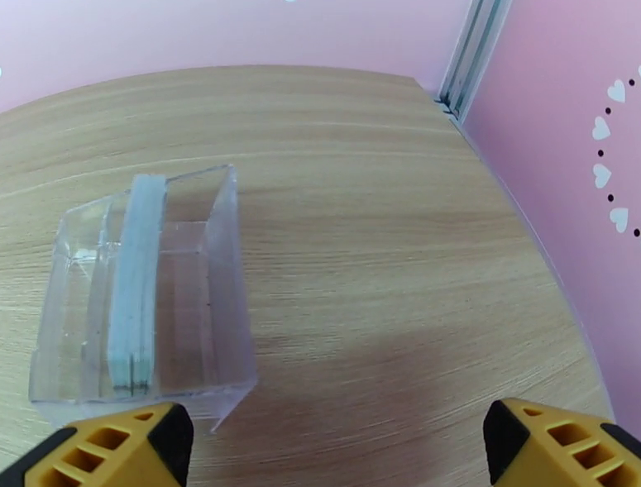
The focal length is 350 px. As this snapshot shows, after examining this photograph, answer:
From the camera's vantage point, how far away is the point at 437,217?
0.824 ft

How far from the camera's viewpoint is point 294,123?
30.5 centimetres

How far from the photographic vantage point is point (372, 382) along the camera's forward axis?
0.537 feet

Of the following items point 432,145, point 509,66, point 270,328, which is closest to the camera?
point 270,328

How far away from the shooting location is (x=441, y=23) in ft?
1.193

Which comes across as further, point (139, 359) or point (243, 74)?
point (243, 74)

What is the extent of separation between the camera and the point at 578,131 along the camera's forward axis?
26.3cm

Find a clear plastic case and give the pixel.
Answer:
(211, 326)

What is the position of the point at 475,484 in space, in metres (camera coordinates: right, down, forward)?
(0.078, 0.122, 0.129)

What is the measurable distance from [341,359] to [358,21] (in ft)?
1.248

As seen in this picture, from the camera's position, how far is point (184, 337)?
0.537 feet

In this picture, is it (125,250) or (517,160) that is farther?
(517,160)

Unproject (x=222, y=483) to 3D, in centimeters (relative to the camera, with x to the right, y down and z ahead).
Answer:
(-4.5, 10.5, 12.1)

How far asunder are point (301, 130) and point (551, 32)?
30.8cm

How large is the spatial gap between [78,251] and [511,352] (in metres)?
0.278

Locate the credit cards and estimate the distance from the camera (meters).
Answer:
(137, 280), 0.109 meters

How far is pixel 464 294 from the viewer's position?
0.681 ft

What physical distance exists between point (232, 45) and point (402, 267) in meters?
0.331

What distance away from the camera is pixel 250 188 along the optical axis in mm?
240
